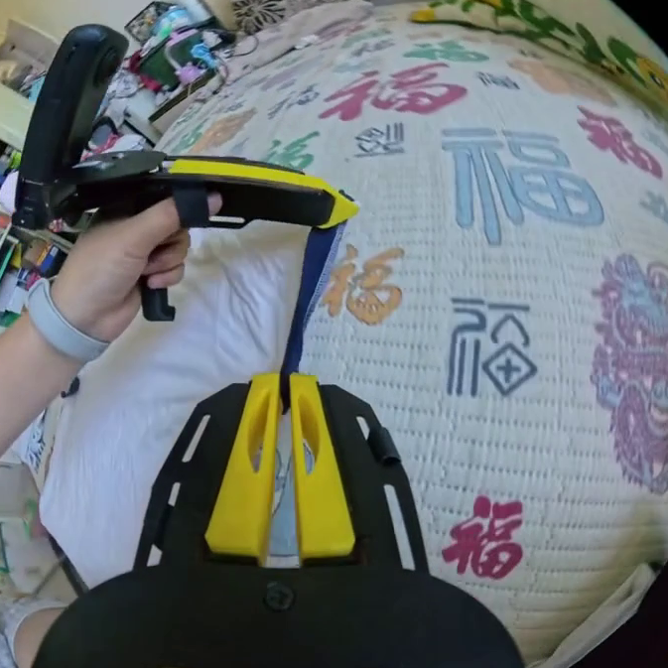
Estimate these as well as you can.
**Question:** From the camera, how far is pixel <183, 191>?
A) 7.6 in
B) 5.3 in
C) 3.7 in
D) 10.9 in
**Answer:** B)

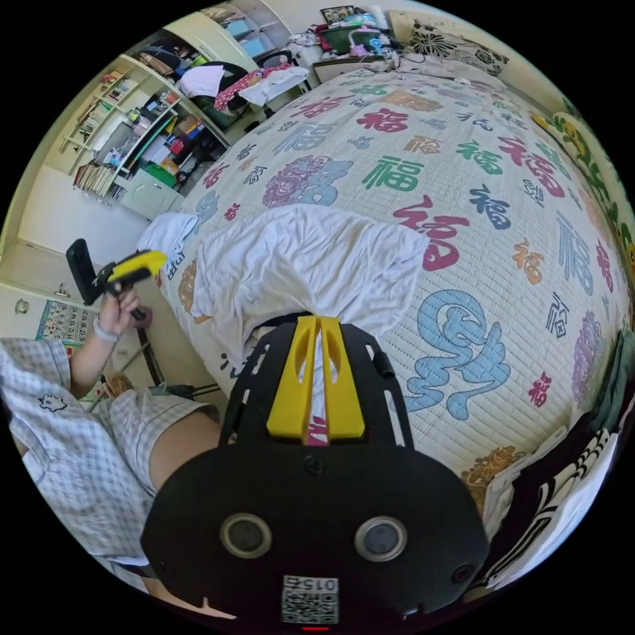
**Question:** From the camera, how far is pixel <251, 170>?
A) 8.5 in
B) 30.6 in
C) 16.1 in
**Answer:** C)

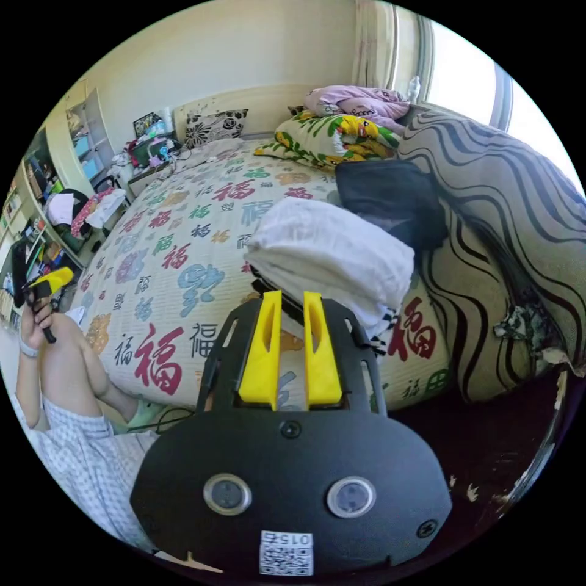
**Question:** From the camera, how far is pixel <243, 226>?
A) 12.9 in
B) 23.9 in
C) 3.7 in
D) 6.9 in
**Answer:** B)

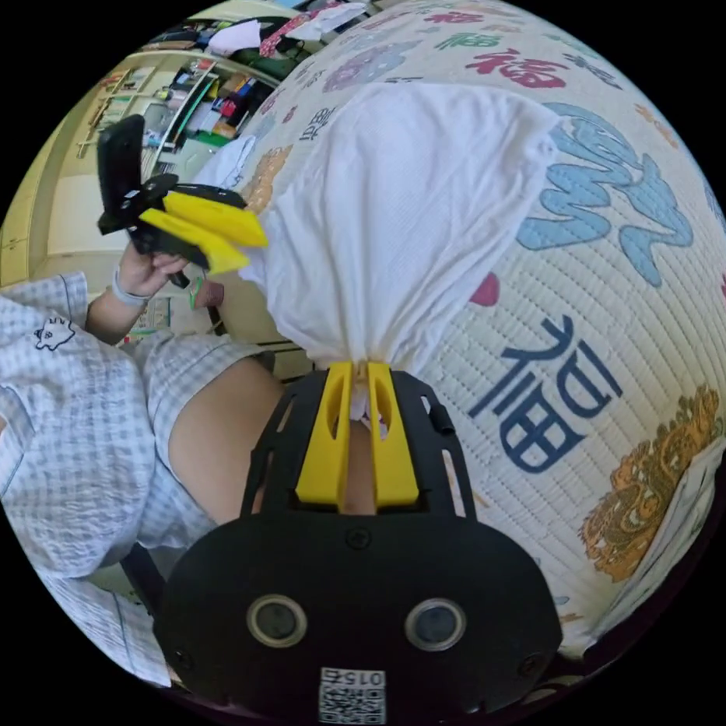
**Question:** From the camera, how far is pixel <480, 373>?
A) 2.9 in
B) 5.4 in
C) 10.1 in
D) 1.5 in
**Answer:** B)

